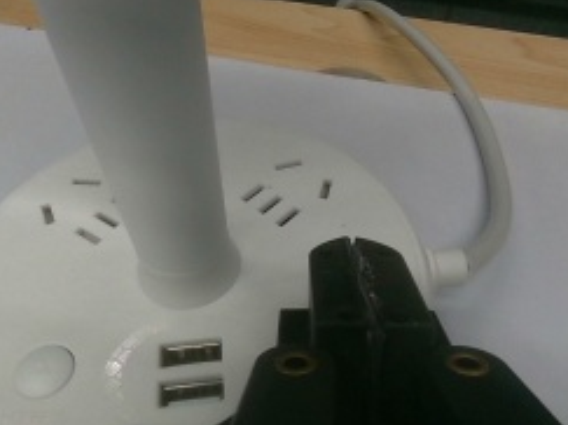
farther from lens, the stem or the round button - The round button.
